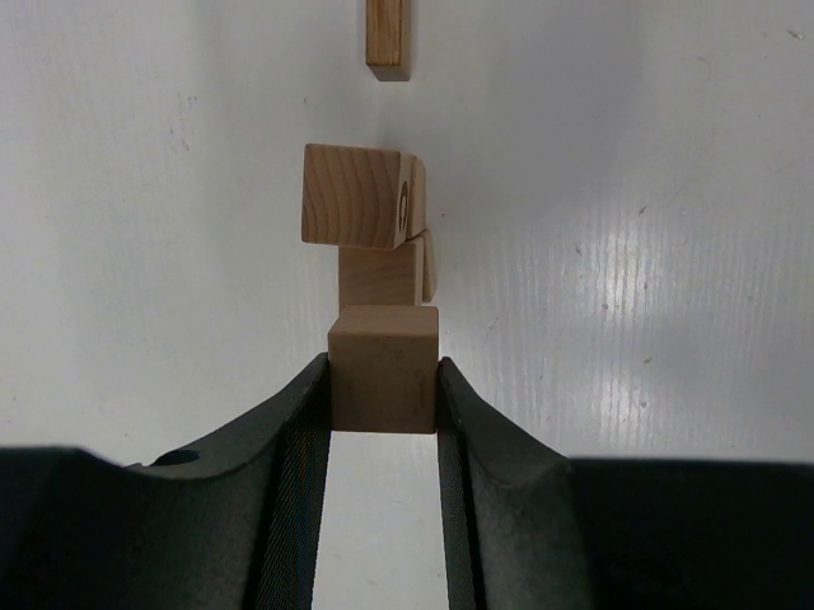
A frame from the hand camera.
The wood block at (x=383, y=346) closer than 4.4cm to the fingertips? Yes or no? Yes
